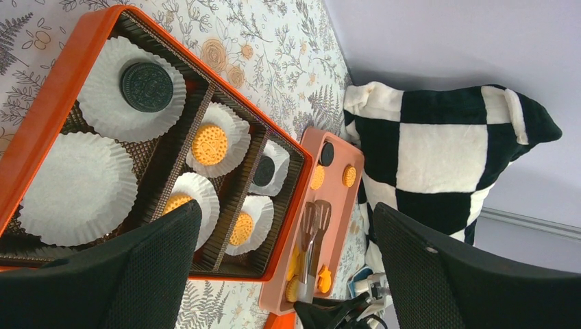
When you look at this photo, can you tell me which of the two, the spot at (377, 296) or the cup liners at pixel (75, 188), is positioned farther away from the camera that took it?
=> That's the spot at (377, 296).
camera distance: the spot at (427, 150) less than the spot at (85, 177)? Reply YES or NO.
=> NO
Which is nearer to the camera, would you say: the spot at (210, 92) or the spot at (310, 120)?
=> The spot at (210, 92) sits closer.
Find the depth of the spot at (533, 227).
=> Maybe 35.0 inches.
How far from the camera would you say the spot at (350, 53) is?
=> It's roughly 24.2 inches from the lens.
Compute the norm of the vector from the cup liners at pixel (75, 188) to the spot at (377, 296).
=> roughly 16.1 inches
